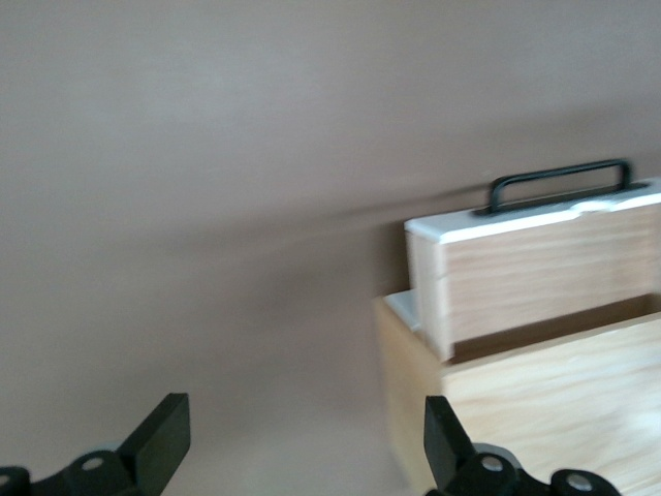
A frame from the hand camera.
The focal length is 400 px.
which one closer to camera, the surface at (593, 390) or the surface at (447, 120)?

The surface at (593, 390)

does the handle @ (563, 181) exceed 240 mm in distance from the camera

Yes

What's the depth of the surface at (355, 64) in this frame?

472 mm

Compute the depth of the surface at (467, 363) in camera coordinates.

376 mm

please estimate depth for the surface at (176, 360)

513 mm

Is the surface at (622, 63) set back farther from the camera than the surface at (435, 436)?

Yes

